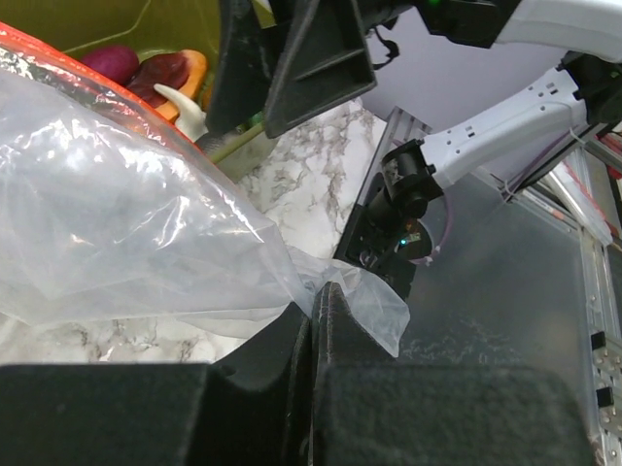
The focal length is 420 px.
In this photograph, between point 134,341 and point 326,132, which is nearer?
point 134,341

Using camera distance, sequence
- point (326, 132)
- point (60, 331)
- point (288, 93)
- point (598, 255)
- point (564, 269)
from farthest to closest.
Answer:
point (598, 255) → point (564, 269) → point (326, 132) → point (60, 331) → point (288, 93)

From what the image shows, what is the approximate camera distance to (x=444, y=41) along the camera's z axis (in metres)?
0.737

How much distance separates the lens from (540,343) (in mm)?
678

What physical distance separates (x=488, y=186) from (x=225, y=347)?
0.644 meters

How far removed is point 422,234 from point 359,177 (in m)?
0.145

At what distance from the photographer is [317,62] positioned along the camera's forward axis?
0.254 metres

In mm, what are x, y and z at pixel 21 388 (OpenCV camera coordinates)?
(-23, 13, 35)

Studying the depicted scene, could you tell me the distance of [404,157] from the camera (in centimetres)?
56.6

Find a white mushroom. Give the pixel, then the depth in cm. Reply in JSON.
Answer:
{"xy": [184, 99], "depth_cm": 55.0}

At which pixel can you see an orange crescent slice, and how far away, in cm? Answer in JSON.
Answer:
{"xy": [191, 70], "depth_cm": 61.4}

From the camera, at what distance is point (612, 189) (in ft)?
9.826

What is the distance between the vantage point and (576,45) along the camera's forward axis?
1.294 feet

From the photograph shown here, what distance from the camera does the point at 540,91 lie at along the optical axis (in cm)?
49.3

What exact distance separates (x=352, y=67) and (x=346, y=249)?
0.367 meters

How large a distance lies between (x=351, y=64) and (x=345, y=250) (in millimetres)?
368

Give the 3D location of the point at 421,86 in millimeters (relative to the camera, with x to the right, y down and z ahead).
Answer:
(218, -288, 816)

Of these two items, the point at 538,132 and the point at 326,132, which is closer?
the point at 538,132

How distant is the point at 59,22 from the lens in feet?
1.648
